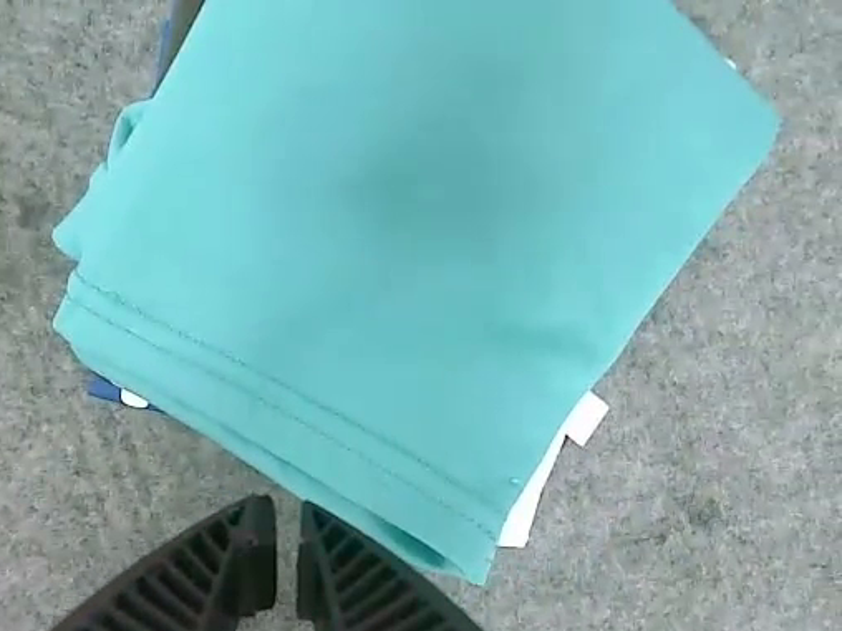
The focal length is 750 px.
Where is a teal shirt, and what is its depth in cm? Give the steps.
Position in the image: (413, 249)
Endpoints: (180, 52), (623, 346)
Span in the image = sqrt((623 - 180)^2 + (346 - 52)^2) = 532 px
Physical span ≈ 14.0 cm
Depth = focal length * physical span / span in the image = 750 * 14.0 / 532 = 19.7 cm
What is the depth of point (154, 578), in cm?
11.0
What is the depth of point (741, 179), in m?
0.201
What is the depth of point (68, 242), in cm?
21.4
